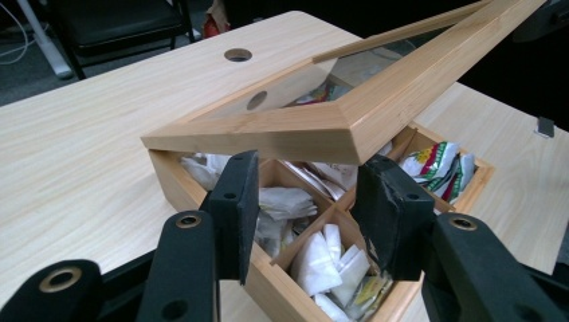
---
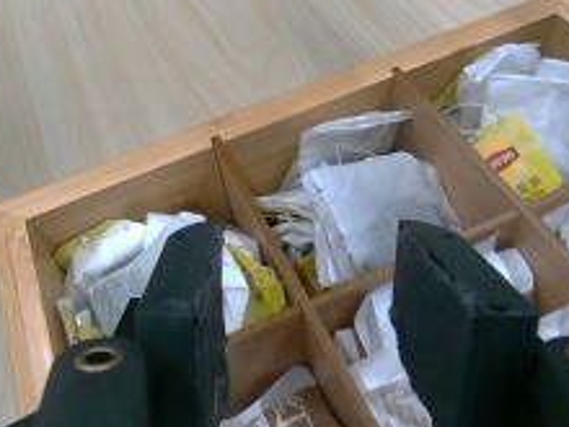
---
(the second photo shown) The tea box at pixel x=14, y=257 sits 6.7 inches from the camera.
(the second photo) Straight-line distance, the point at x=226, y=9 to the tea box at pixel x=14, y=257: 9.7 inches.
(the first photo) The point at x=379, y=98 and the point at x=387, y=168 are 0.9 inches apart.
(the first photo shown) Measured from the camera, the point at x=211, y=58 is 20.1 inches away.
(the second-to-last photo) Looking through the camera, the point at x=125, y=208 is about 11.8 inches away.
